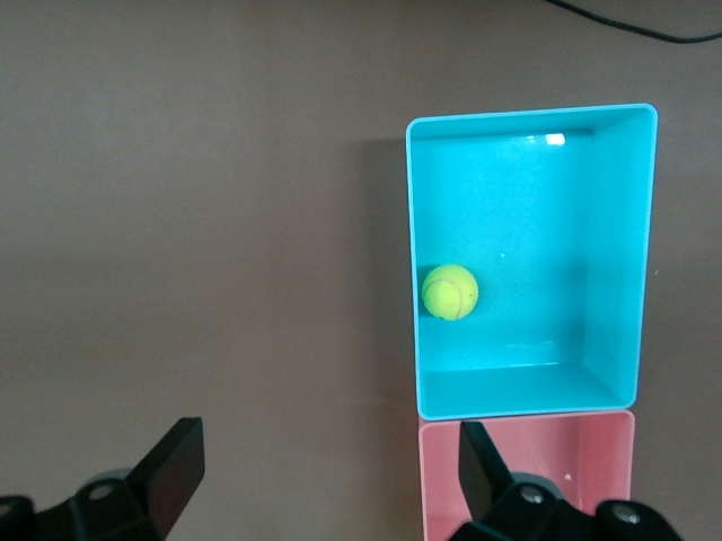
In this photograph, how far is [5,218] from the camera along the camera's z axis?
20.35 inches

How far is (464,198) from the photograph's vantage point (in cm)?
51.7

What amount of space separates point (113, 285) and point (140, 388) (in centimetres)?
13.8

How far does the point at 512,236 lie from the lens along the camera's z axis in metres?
0.527

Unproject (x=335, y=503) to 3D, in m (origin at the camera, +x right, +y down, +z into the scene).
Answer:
(-0.038, 0.316, 0.593)

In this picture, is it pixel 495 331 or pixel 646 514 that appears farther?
pixel 495 331

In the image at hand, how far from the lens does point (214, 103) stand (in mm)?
490

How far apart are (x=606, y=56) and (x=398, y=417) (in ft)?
1.613

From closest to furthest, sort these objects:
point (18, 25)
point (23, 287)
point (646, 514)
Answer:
1. point (646, 514)
2. point (18, 25)
3. point (23, 287)

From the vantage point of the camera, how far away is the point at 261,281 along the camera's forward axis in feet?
1.749

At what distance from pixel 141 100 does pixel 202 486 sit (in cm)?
49.5

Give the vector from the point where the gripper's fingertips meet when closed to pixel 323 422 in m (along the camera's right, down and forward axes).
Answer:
(-0.042, 0.136, 0.405)

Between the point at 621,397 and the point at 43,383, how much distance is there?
701mm

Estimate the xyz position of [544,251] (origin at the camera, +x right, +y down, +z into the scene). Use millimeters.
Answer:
(220, -25, 532)

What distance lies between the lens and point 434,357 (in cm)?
56.3

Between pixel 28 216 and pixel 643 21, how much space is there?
73.8 centimetres

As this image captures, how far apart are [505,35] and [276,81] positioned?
25.8 cm

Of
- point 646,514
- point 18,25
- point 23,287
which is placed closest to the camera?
point 646,514

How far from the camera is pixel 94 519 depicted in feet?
0.317

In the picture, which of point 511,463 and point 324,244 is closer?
point 324,244

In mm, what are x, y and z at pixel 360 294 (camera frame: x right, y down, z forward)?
(-4, 28, 537)

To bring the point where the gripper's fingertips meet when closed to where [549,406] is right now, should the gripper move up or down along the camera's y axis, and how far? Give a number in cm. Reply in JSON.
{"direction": "down", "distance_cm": 8.5}

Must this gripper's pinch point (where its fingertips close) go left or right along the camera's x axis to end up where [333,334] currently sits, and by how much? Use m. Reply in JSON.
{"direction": "left", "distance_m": 0.027}

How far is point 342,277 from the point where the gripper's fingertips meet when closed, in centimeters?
37.3

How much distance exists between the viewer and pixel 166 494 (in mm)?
121

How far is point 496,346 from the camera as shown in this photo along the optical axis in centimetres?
56.0

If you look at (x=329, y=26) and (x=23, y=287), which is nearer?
(x=329, y=26)
